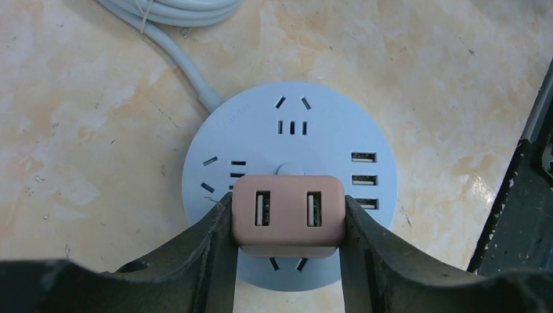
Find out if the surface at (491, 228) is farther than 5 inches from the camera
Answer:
yes
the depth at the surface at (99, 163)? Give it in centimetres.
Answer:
18 centimetres
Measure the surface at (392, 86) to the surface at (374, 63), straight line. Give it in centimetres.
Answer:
2 centimetres
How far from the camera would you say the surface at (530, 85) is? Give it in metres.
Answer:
0.31 metres
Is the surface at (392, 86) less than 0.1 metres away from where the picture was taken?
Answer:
no
